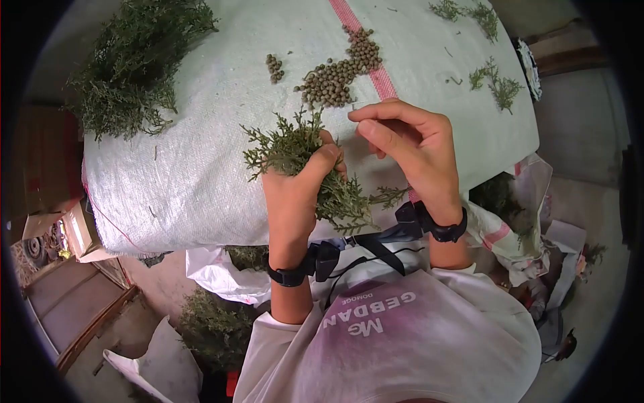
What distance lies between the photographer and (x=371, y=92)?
25.2 centimetres

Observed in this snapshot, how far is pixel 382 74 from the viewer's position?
0.248 meters

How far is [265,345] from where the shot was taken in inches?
10.15

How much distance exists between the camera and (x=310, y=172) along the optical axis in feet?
0.574

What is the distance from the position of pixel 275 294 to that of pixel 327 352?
12.1cm

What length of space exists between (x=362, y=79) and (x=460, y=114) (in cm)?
17.7

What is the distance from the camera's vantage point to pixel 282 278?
0.246 metres

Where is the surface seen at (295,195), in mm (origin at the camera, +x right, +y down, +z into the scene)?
(-23, -2, 185)

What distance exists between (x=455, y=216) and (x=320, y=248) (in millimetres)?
171

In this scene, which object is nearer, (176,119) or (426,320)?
(426,320)

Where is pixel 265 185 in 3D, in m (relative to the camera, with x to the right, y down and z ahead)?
(-0.058, -0.012, 0.208)

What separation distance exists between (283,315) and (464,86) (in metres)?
0.499

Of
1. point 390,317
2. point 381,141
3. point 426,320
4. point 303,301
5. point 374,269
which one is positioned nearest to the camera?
point 381,141

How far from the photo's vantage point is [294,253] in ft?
0.781

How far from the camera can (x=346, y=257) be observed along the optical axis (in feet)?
1.206

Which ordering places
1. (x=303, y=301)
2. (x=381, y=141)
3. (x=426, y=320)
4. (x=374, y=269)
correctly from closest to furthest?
(x=381, y=141)
(x=426, y=320)
(x=303, y=301)
(x=374, y=269)

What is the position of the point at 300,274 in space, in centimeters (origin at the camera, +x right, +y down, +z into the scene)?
(-2.8, 10.2, 25.8)

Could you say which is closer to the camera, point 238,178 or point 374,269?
point 238,178

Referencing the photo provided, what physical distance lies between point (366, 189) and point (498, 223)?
0.326 meters

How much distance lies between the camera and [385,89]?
0.826 ft

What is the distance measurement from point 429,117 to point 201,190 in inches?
11.43

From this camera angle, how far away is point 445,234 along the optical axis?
0.738 ft
